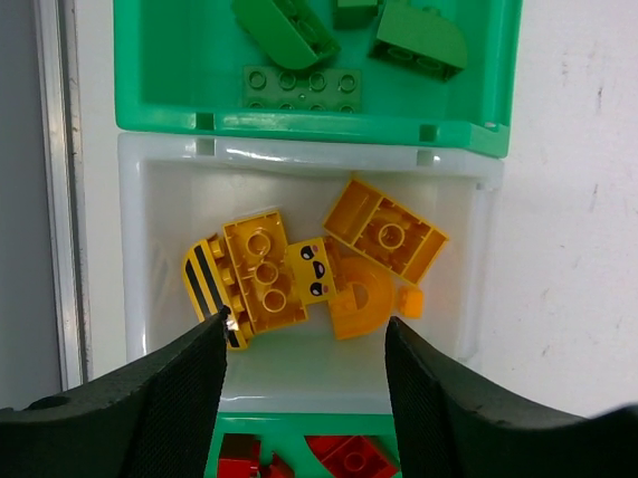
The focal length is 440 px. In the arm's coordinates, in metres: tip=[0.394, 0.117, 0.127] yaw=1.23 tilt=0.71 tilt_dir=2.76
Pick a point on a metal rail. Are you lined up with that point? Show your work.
Metal rail: pixel (57, 190)
Where the gripper would land if lowered vertically: (307, 280)
Error right in the image: about -0.153 m
Error up in the image: about 0.045 m
Image right, in the arm's axes = (cos(yaw), sin(yaw)) = (cos(1.23), sin(1.23)) = (0.334, 0.942)
Image up, in the arm's axes = (-sin(yaw), cos(yaw)) = (-0.942, 0.334)
Move = error right * image right + error up * image up = -0.153 * (0.334, 0.942) + 0.045 * (-0.942, 0.334) = (-0.093, -0.129) m
Goal = tip + move = (0.394, 0.117) + (-0.093, -0.129) = (0.301, -0.012) m
Distance to move = sqrt((-0.093)^2 + (-0.129)^2) = 0.159 m
Lined up (within 0.02 m)? 0.159 >= 0.02, so no
